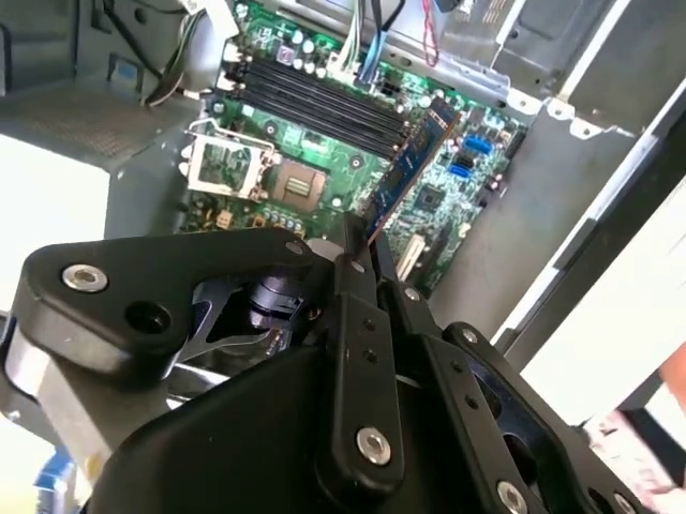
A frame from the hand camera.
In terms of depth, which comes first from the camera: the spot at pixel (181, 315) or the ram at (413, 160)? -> The spot at pixel (181, 315).
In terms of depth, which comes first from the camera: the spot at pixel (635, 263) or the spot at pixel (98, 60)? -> The spot at pixel (98, 60).
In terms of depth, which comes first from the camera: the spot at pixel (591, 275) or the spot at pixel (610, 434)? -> The spot at pixel (591, 275).
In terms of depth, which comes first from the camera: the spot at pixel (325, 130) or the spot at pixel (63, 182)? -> The spot at pixel (63, 182).
